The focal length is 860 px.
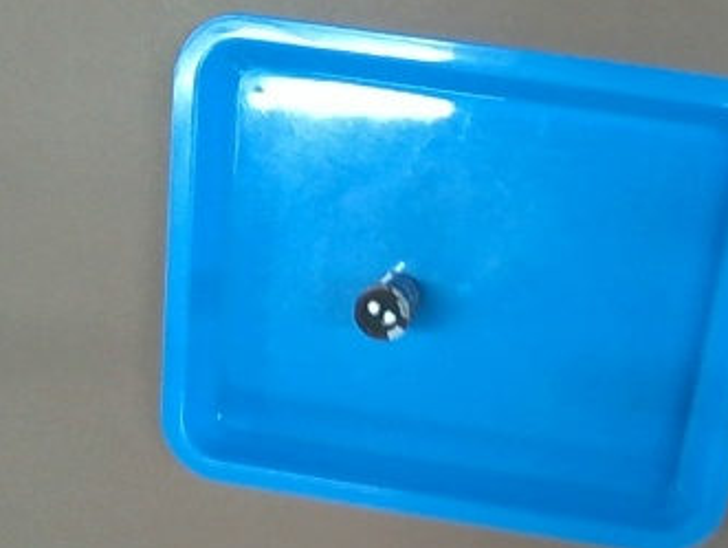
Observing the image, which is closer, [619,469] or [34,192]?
[619,469]

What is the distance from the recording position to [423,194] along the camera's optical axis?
0.491 meters

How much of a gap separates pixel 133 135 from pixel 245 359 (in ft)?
0.474

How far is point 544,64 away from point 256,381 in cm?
25.1

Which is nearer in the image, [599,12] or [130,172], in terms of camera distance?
[599,12]

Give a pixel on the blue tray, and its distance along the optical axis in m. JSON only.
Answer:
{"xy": [454, 507], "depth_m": 0.491}

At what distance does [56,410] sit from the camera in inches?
22.21

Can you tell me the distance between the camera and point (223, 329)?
0.528 metres

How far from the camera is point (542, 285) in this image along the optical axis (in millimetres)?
484

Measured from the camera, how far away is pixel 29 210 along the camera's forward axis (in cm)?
54.4

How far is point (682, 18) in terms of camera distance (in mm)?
447

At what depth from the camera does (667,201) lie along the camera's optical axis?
1.518 ft

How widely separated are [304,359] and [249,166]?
0.117 meters

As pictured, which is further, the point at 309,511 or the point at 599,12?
the point at 309,511

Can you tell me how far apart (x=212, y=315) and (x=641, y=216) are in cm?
25.6

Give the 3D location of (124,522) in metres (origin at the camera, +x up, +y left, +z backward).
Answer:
(-0.163, 0.156, -0.568)

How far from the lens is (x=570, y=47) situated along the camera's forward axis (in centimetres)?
46.2

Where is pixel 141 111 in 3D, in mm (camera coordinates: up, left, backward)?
(91, 125, -519)
